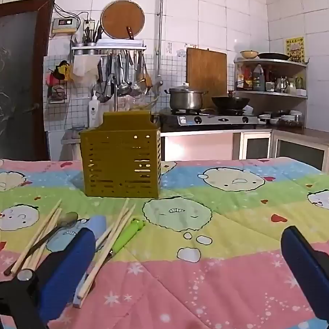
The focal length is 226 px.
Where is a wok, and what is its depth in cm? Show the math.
Pixel: (229, 101)
Edges: (213, 103), (248, 103)
Size in pixels = 248 - 213 = 35 px
True size ~ 27.7 cm
Distance from the camera = focal length * true size / size in pixels = 226 * 27.7 / 35 = 178.9 cm
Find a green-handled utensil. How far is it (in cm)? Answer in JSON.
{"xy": [127, 235], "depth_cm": 29.3}
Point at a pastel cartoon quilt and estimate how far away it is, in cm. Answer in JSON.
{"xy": [222, 269], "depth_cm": 23.1}
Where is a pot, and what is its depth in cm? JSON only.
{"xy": [186, 99], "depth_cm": 154.9}
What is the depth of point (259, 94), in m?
2.214
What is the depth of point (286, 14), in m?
1.924
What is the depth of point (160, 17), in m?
1.656
